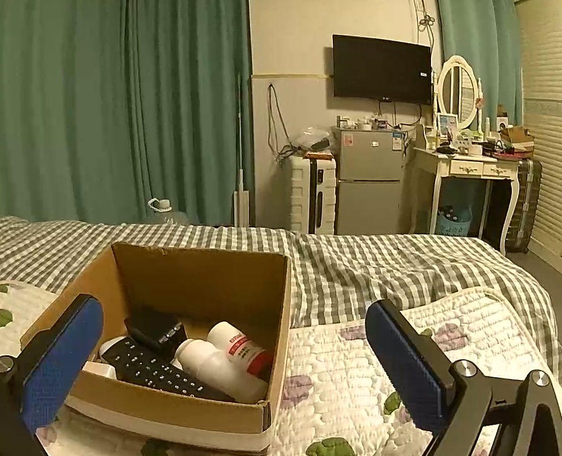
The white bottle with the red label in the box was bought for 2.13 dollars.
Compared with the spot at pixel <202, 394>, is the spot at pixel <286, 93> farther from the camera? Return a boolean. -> True
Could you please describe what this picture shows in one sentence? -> A gripper is positioned over a bed where an open cardboard box holds a few small items, with curtains, a fridge, a wall-mounted screen and a dressing table in the background.
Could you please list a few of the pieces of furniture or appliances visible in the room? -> Bed, fridge, television, dressing table
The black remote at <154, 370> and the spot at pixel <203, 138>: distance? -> 2.09 m
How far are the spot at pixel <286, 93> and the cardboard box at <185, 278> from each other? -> 1.95 m
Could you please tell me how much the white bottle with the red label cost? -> 2.13 dollars
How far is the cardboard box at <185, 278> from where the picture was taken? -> 0.37 m
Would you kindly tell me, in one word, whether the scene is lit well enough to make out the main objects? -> Yes
